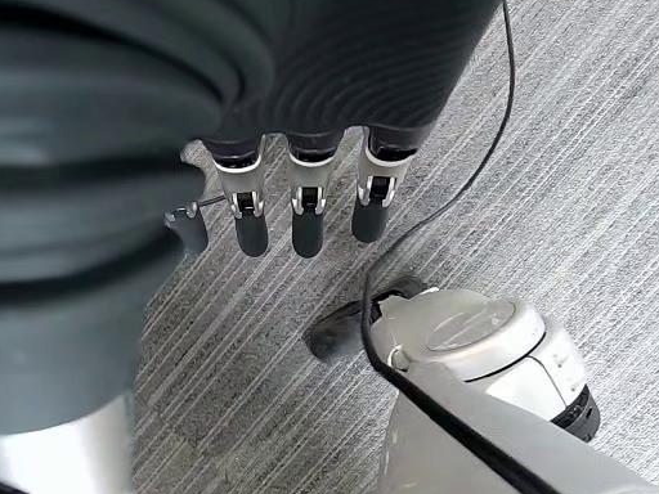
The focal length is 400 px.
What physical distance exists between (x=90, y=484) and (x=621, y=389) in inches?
28.16

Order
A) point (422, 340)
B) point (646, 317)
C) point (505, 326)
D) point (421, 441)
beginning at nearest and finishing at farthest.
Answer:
point (421, 441) < point (505, 326) < point (422, 340) < point (646, 317)

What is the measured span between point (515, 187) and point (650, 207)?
0.172 meters

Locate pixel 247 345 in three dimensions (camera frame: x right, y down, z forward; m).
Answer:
(-0.127, 0.154, 0.610)

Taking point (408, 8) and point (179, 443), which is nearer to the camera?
point (408, 8)

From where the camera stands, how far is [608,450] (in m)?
0.599

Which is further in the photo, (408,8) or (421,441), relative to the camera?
(421,441)

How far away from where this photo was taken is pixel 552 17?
59.9 centimetres

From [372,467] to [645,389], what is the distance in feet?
1.294

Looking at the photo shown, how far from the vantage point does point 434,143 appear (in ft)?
1.987

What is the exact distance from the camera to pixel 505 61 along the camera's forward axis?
602 millimetres

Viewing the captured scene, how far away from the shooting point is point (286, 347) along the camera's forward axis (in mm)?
606

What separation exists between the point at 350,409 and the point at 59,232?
617 mm

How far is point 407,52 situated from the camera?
0.073 metres

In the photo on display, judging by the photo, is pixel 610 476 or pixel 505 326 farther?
pixel 505 326

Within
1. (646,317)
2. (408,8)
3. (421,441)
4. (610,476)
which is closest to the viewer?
(408,8)

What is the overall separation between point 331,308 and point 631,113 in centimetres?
46.7

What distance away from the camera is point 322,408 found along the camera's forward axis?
0.603m

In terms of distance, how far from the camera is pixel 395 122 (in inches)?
3.89

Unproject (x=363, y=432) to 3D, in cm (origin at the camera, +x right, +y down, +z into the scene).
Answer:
(5.2, 28.3, 59.9)

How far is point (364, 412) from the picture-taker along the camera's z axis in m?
0.599

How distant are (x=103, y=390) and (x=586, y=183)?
66.7 cm

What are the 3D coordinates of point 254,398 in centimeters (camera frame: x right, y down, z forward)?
(-11.8, 23.9, 61.1)
